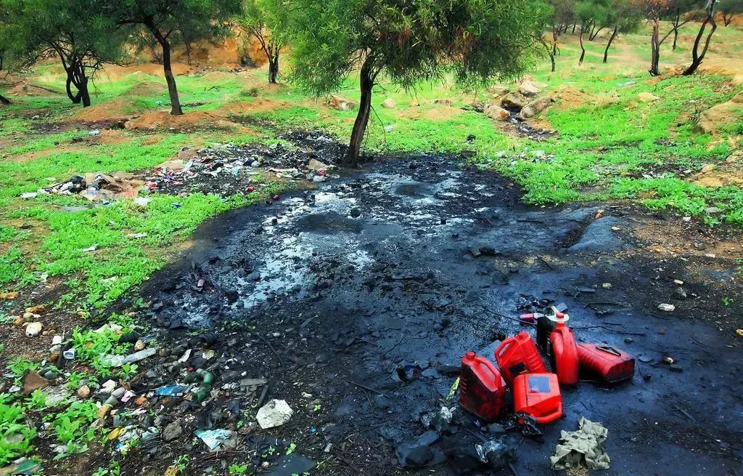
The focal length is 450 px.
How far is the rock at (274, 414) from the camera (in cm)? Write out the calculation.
Edges: (258, 424), (289, 405)
True span ≈ 30.9 cm
Span in the image = sqrt((289 - 258)^2 + (424 - 405)^2) = 36 px
Depth = focal length * true span / span in the image = 450 * 30.9 / 36 = 386.2 cm
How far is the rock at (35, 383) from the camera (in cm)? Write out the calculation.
Edges: (21, 383), (49, 383)
True span ≈ 25.8 cm
Span in the image = 49 - 21 = 28 px
Depth = focal length * true span / span in the image = 450 * 25.8 / 28 = 414.6 cm
